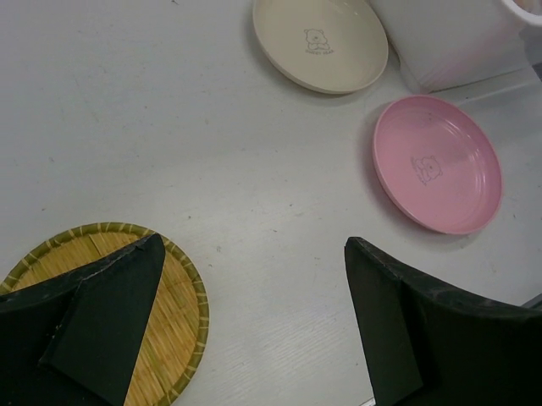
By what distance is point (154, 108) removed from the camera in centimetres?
37.5

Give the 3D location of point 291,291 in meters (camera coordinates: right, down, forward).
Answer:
(0.029, 0.091, 0.354)

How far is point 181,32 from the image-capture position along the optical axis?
41.6cm

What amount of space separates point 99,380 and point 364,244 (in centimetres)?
9.8

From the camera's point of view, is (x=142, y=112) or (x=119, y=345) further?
(x=142, y=112)

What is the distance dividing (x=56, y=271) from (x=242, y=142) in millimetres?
230

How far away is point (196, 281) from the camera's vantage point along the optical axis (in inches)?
12.24

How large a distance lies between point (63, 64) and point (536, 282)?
65.0 centimetres

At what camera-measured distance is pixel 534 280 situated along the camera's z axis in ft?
1.460

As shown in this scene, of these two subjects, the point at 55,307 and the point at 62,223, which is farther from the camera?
the point at 62,223

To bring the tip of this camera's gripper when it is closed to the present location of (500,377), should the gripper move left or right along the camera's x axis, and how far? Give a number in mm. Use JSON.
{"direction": "right", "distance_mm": 45}

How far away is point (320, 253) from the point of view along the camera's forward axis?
37.5cm

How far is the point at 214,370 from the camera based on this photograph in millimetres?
313

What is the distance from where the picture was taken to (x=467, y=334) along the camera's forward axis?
59 millimetres

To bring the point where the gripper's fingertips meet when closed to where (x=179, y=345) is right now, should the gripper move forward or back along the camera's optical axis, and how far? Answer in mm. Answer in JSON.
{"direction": "forward", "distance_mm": 149}

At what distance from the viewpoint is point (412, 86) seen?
484mm

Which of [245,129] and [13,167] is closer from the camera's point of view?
[13,167]

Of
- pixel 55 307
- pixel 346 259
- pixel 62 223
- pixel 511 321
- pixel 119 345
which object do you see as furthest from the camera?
pixel 62 223

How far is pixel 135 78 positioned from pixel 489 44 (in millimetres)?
408

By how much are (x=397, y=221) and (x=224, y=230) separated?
21.8 cm

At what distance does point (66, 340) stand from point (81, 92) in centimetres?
35.5

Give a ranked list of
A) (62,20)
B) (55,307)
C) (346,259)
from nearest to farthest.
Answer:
(55,307) < (346,259) < (62,20)

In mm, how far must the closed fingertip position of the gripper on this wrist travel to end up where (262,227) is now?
218

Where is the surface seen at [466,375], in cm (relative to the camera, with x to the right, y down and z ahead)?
(3.8, 3.2, 6.2)

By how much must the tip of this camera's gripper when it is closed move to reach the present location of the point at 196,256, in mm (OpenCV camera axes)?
(-65, 35, 190)

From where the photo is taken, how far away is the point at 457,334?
0.061 metres

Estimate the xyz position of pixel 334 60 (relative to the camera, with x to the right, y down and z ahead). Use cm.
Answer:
(9.8, -20.6, 46.7)
